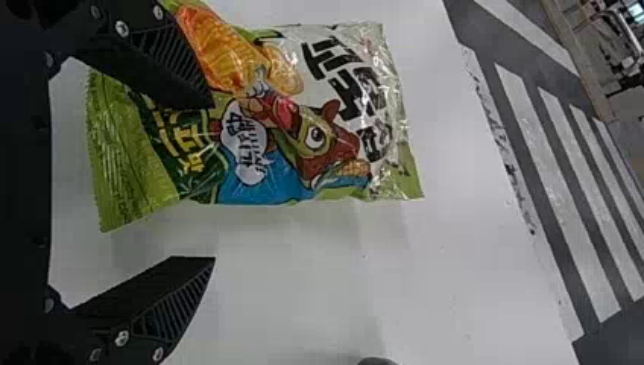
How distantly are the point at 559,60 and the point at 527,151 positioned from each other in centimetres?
320.4

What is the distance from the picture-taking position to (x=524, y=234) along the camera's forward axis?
1.512ft

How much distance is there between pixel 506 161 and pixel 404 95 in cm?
229.7

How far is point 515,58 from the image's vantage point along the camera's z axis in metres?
3.493

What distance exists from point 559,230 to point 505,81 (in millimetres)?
1403

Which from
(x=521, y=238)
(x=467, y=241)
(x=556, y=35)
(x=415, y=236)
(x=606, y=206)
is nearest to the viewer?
(x=415, y=236)

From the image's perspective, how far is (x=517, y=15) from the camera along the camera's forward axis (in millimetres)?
4282

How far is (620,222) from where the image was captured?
354.3 centimetres

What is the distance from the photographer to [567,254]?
240.4 cm

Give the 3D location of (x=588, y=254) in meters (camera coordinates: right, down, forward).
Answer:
(2.116, 0.596, 2.646)

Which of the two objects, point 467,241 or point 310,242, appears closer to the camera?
point 310,242

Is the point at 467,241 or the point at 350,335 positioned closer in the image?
the point at 350,335

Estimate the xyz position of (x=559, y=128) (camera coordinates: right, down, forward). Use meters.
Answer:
(2.486, -0.562, 3.497)

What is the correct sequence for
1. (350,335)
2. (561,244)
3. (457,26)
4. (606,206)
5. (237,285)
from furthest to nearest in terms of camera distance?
(606,206) > (457,26) > (561,244) > (350,335) > (237,285)

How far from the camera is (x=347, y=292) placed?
255 millimetres

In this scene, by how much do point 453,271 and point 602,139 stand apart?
5626 millimetres

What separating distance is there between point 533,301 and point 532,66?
13.952 ft

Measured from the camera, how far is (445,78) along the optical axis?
0.501 meters

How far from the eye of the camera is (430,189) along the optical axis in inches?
14.62

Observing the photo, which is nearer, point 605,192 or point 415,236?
point 415,236

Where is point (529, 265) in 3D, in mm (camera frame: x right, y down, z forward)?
(270, 113, 437)

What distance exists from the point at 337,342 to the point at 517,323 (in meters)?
0.254

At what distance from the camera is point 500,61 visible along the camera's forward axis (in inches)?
123.97
